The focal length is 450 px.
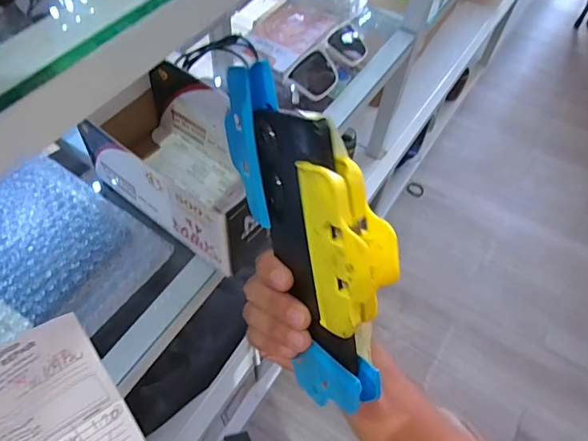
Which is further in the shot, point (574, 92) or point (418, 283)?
point (574, 92)

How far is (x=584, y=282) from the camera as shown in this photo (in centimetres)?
100.3

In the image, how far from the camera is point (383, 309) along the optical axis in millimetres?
969

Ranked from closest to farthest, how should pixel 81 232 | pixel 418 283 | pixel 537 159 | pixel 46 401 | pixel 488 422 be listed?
pixel 46 401
pixel 81 232
pixel 488 422
pixel 418 283
pixel 537 159

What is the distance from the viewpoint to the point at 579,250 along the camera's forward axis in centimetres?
105.0

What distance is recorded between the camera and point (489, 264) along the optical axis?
1.042 meters

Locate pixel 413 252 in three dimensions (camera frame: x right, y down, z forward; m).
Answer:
(0.277, 0.075, 1.056)

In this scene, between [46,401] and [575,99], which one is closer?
[46,401]

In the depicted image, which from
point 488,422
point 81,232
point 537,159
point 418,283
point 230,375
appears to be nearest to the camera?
point 81,232

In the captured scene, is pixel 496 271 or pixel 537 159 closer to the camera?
pixel 496 271

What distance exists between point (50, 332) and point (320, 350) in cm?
15.5

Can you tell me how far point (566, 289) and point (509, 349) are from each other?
0.200 metres

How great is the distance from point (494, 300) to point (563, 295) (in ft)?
0.487

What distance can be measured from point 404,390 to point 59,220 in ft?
1.087

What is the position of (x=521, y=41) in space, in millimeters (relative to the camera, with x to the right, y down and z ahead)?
(716, -565, 1446)

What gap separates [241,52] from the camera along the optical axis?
0.540 metres

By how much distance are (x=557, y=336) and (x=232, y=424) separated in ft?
2.239

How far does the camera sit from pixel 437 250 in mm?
1065

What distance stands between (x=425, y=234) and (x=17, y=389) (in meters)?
0.969

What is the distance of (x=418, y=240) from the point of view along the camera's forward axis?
3.518 feet

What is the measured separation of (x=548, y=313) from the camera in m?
0.970

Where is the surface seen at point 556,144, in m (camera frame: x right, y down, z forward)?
(0.704, -0.203, 1.231)

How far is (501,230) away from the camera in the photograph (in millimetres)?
1094
